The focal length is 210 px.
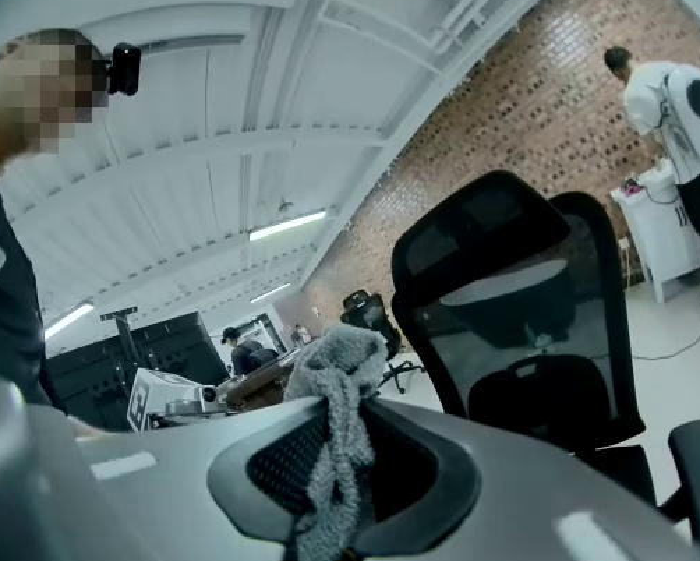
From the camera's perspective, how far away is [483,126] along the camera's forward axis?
159.9 centimetres

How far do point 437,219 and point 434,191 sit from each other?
228.0cm

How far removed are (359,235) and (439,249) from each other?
334.4 centimetres

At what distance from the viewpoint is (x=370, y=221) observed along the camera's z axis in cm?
333.6

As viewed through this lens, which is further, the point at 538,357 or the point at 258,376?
the point at 258,376

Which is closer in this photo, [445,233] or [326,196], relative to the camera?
[445,233]

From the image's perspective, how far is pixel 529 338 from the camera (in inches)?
13.00

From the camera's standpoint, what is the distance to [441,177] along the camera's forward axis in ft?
7.17

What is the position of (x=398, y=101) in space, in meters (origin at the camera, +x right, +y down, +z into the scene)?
(0.558, -2.125, 2.062)

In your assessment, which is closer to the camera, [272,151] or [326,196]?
[272,151]

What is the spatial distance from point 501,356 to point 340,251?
408.0 cm

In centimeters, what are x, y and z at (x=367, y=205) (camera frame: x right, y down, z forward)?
(27.4, -118.6, 325.9)

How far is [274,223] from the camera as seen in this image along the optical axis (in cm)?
248.7

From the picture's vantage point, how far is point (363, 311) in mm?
2235

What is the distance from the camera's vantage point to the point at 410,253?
44.9 centimetres

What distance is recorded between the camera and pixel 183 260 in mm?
2455

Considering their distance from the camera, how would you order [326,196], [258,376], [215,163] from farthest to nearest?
[326,196]
[215,163]
[258,376]

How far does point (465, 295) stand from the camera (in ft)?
1.37

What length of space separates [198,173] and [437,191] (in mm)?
2521

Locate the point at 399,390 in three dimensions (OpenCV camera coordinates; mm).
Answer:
(548, 1207, 2125)

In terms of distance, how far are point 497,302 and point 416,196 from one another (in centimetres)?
249.0

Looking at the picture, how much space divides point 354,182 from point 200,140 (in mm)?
2250

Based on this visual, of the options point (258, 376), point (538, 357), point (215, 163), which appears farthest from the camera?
point (215, 163)
